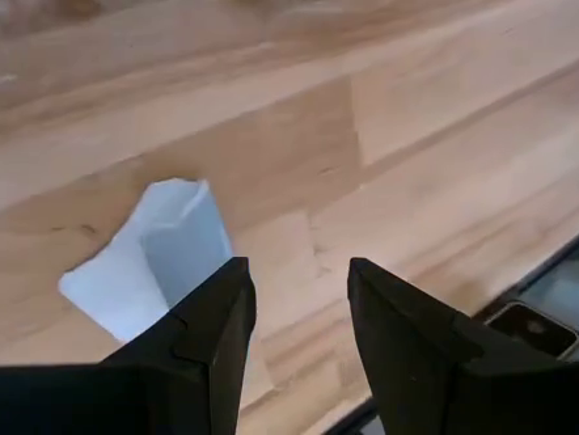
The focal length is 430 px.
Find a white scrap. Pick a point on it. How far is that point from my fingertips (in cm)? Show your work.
Where the fingertips would meet: pixel (303, 276), depth ~ 11.0 cm
White scrap: pixel (149, 258), depth ~ 15.3 cm
Ahead = object depth - fingertip depth = 15.3 - 11.0 = 4.3 cm
Right of the fingertips ~ -5.1 cm
Down from the fingertips ~ 0.1 cm
Straight-line distance = sqrt(ahead**2 + right**2 + down**2) = sqrt(4.3**2 + (-5.1)**2 + 0.1**2) = 6.7 cm
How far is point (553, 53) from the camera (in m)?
0.247
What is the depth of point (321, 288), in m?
0.206
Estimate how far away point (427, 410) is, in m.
0.066
